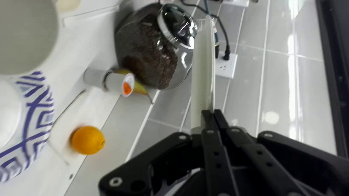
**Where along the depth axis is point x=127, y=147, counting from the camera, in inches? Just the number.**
21.0

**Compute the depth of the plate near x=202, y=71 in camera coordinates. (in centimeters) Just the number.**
17.1

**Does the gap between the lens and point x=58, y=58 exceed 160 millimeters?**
Yes

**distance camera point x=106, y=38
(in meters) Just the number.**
0.457

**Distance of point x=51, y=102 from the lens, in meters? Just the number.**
0.344

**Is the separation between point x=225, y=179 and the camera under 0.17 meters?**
Yes

